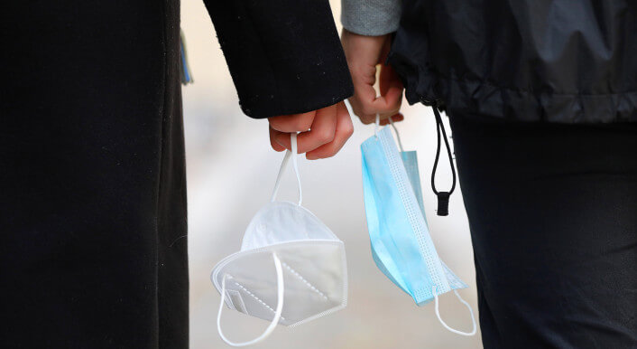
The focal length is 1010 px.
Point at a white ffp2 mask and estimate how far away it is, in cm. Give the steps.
Position in the image: (283, 266)
Endpoints: (251, 344), (294, 134)
Apparent size = √((294 - 251)² + (344 - 134)²) = 214 px
Physical size ≈ 20.0 cm
Depth = focal length · physical size / apparent size = 1010 · 20.0 / 214 = 94.4 cm
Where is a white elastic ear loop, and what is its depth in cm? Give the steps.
Position in the image: (276, 312)
Endpoints: (226, 342), (282, 269)
Apparent size = √((282 - 226)² + (342 - 269)²) = 92 px
Physical size ≈ 8.2 cm
Depth = focal length · physical size / apparent size = 1010 · 8.2 / 92 = 90.0 cm
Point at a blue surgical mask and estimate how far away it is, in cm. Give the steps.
Position in the image: (402, 224)
Endpoints: (372, 136), (456, 333)
Apparent size = √((456 - 372)² + (333 - 136)²) = 214 px
Physical size ≈ 21.8 cm
Depth = focal length · physical size / apparent size = 1010 · 21.8 / 214 = 102.9 cm
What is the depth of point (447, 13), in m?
0.838
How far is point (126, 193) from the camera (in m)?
0.786
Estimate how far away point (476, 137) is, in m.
0.891
